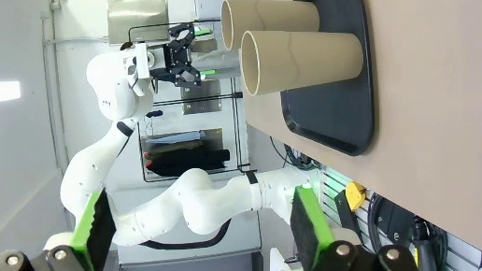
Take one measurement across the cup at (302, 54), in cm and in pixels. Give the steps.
Real size ~ 7.2 cm
Edge pixels: (302, 32), (302, 87)
Size in the image = 87 - 32 = 55 px
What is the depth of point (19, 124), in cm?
328.4
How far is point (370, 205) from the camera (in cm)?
63.7
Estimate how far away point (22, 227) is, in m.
3.00
